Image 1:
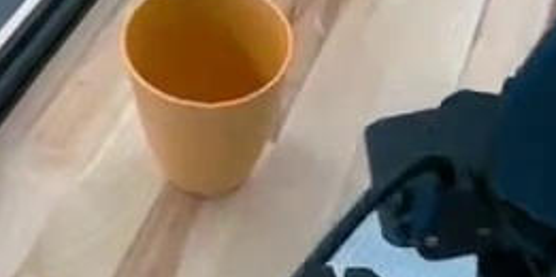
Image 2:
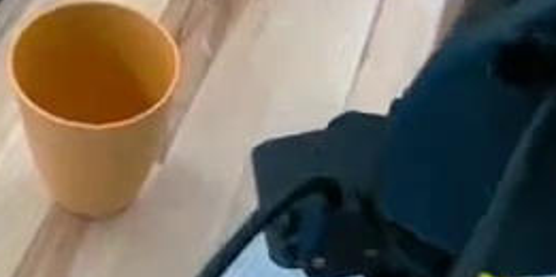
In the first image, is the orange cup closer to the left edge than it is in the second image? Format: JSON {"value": "no"}
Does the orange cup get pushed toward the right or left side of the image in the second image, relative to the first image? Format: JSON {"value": "left"}
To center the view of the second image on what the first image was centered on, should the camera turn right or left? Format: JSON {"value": "left"}
